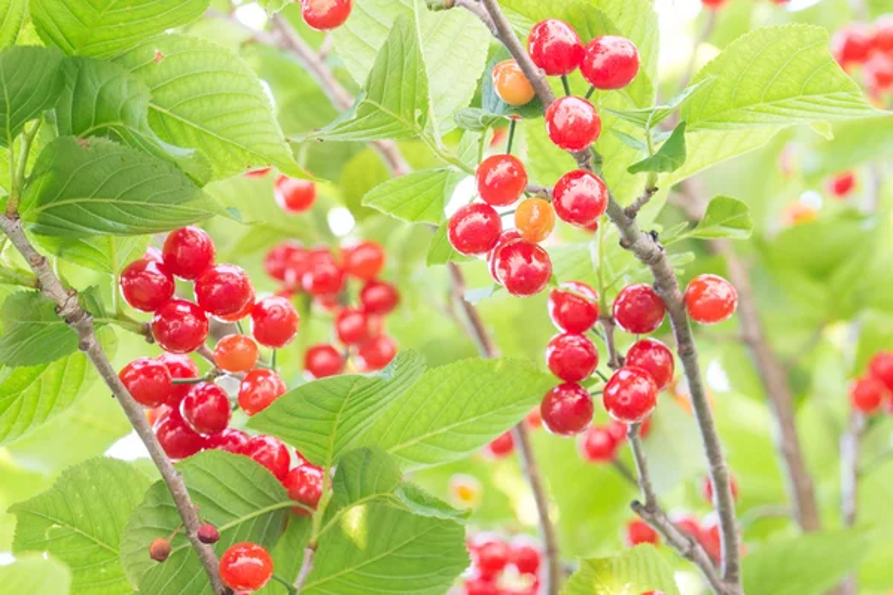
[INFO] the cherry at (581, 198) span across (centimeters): 1.2
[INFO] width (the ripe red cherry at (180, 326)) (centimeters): 1.2
